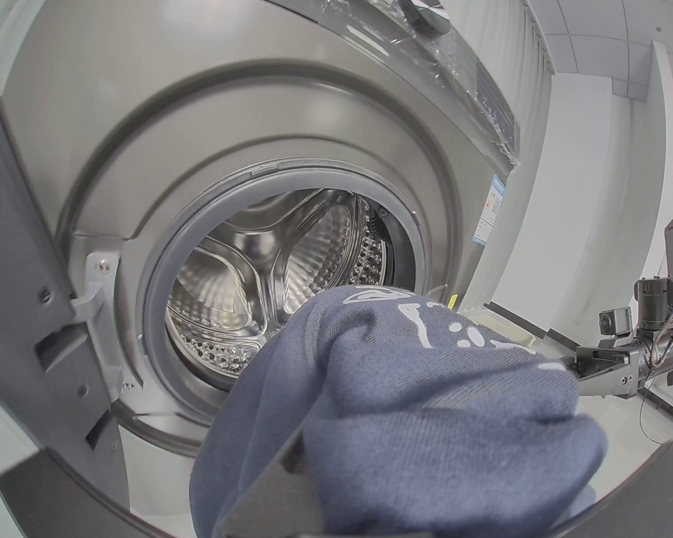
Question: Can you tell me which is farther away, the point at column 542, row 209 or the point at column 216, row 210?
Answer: the point at column 542, row 209

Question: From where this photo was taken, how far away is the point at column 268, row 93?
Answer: 5.0 inches

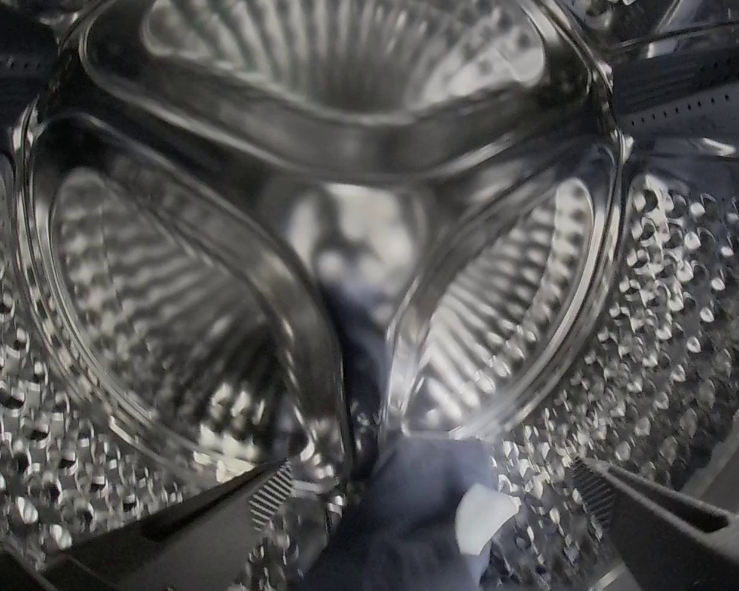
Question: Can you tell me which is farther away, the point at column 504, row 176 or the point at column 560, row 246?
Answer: the point at column 560, row 246

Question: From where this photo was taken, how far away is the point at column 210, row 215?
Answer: 6.8 inches

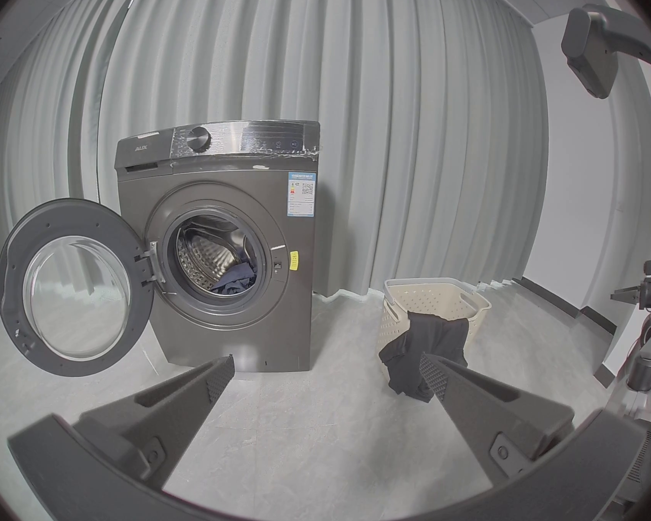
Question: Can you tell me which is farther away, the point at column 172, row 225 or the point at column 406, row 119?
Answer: the point at column 406, row 119

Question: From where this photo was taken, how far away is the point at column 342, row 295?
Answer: 52.0 inches

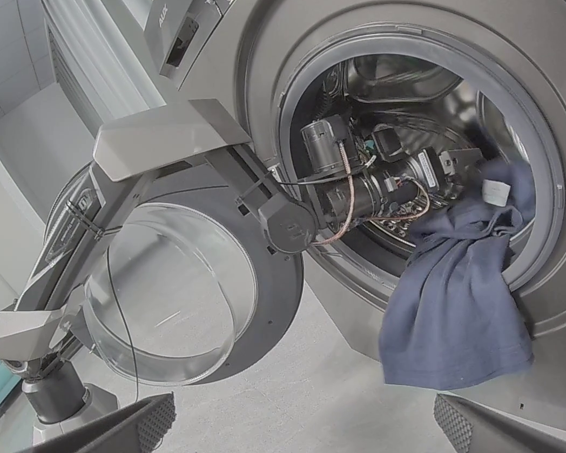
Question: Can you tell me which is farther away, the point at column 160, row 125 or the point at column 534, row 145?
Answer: the point at column 160, row 125

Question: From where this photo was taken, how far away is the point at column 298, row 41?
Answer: 9.6 inches

